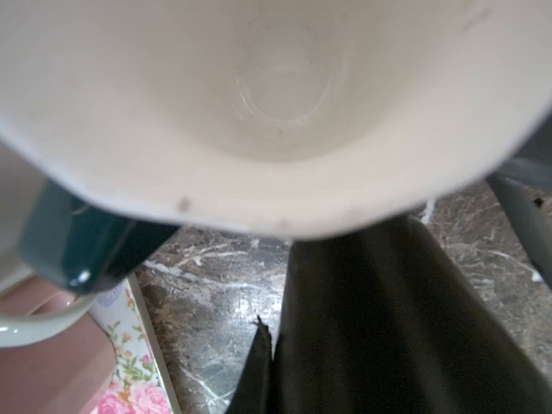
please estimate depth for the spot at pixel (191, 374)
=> 173 mm.
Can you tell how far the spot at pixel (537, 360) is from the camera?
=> 151 mm.
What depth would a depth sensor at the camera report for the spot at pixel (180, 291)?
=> 158 mm.
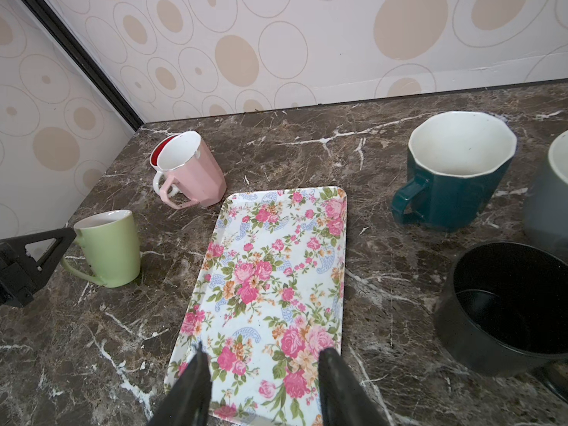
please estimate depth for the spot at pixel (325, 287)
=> 334 mm.
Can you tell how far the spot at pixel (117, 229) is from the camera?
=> 379 mm.
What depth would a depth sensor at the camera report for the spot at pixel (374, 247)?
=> 347 mm.
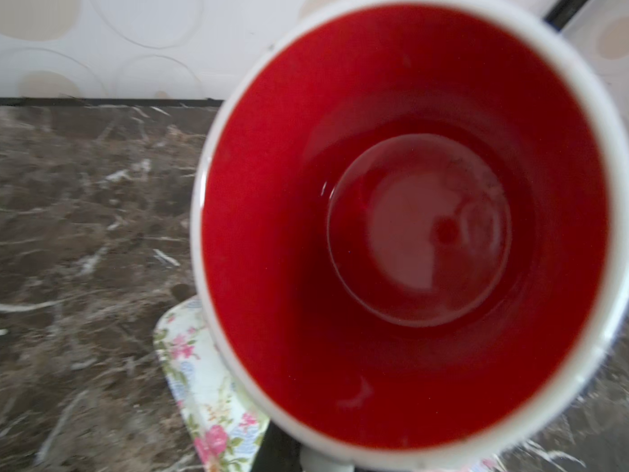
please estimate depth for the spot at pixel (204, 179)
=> 65 mm.
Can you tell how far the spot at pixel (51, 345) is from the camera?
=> 242 mm.
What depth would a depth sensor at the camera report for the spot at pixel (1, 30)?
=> 296 mm.
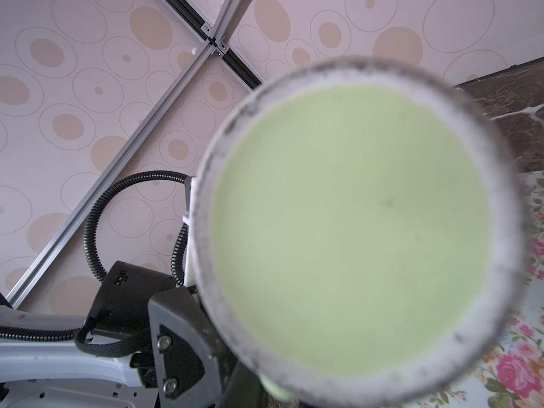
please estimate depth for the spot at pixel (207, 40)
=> 701 mm.
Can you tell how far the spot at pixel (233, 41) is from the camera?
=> 709 mm.
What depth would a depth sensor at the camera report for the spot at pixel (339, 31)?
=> 512 mm.
